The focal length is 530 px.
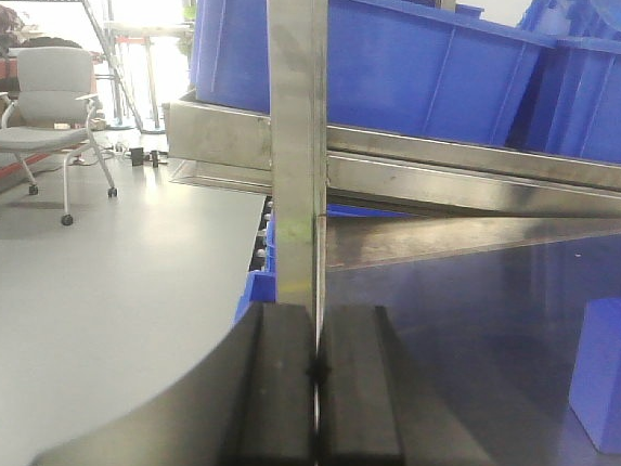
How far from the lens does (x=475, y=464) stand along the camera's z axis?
6.9 centimetres

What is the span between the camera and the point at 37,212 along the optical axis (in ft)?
9.006

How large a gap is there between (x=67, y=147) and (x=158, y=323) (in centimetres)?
137.1

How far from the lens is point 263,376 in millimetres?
91

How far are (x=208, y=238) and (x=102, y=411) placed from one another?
1.130m

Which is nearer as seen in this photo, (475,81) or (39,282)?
(475,81)

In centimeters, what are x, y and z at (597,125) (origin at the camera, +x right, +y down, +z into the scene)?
(35.7, -13.5, 67.4)

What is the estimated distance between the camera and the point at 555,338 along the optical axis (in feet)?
1.284

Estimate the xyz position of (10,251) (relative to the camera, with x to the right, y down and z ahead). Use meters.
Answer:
(-1.277, 0.080, 2.286)

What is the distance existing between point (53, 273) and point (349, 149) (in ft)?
5.950

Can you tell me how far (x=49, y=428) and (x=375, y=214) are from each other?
1083 mm

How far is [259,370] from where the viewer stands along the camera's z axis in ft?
0.301

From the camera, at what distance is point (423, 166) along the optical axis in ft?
2.096

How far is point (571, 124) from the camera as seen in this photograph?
0.675m

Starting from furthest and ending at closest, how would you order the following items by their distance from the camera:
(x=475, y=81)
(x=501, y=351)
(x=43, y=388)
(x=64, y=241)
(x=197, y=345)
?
1. (x=64, y=241)
2. (x=197, y=345)
3. (x=43, y=388)
4. (x=475, y=81)
5. (x=501, y=351)

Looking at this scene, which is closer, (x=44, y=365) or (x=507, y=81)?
(x=507, y=81)

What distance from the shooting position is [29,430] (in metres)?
1.305

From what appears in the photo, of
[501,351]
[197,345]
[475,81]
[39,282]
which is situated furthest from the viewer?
[39,282]

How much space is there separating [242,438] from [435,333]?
33.8cm

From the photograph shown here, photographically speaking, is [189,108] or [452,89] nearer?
[189,108]

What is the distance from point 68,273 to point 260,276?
1.330 metres

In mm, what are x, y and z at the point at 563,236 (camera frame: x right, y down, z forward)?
(272, 4, 586)

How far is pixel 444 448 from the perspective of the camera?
0.072 meters
